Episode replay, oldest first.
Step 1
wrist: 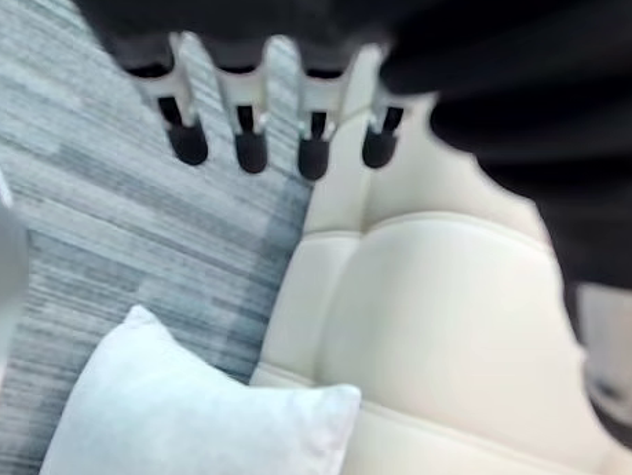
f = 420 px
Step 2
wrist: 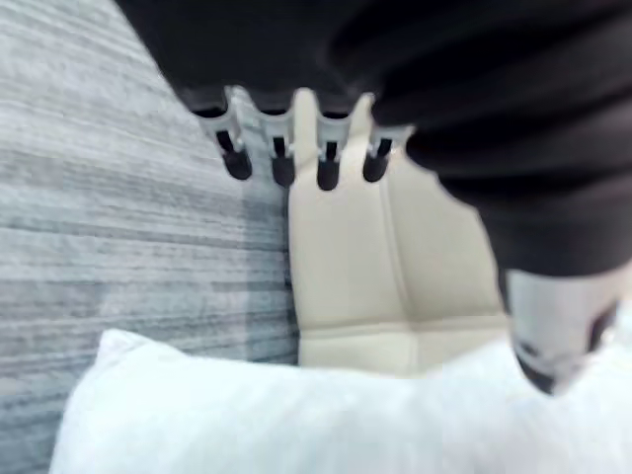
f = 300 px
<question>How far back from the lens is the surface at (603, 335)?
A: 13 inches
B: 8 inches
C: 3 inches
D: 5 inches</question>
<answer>C</answer>
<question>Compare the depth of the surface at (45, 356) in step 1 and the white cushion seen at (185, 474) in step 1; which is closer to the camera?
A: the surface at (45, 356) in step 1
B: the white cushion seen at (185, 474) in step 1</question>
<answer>B</answer>
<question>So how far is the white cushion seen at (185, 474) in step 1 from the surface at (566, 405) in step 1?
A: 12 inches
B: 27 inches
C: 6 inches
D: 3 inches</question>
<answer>A</answer>
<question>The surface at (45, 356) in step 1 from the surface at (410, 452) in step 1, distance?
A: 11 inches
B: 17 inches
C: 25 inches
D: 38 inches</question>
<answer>B</answer>
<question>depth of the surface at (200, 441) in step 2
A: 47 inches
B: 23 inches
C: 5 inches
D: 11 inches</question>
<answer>C</answer>
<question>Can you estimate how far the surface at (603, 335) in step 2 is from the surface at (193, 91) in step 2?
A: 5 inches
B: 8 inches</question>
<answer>A</answer>
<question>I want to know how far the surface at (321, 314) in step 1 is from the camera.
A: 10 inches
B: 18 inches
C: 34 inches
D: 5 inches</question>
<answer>B</answer>
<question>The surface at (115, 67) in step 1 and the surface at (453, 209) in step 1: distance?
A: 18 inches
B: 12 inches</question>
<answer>A</answer>
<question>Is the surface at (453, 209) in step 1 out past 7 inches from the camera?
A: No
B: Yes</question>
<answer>B</answer>
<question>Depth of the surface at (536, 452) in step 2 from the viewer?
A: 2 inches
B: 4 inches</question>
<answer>B</answer>
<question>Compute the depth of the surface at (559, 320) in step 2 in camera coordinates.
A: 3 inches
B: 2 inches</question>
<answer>A</answer>
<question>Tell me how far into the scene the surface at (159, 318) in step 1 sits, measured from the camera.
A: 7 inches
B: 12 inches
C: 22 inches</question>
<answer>C</answer>
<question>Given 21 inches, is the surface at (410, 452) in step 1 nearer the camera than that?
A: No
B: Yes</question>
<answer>B</answer>
